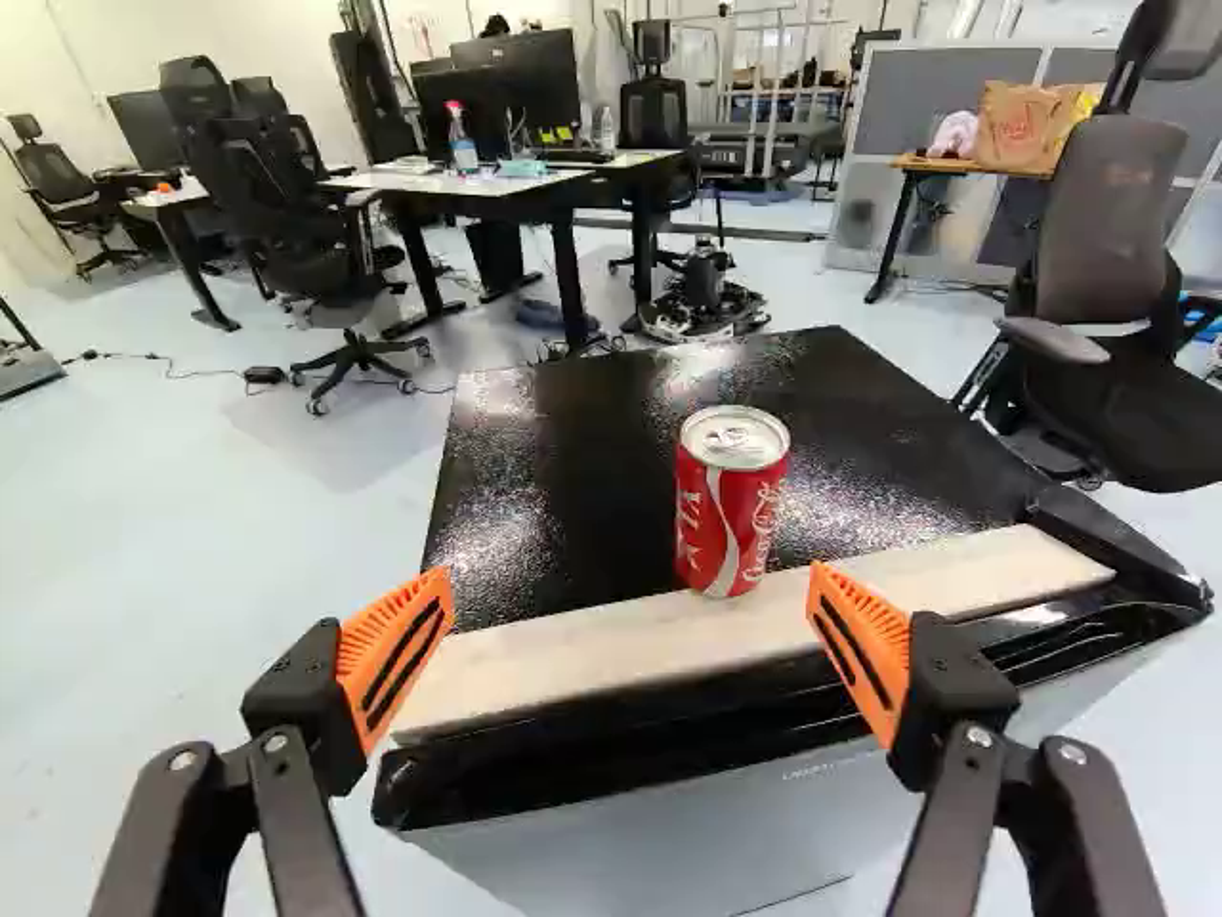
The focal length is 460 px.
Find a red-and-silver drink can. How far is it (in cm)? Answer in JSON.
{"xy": [732, 507], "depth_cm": 22.7}
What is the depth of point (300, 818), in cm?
8.9
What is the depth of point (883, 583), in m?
0.28
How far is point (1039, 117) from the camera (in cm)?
188.9
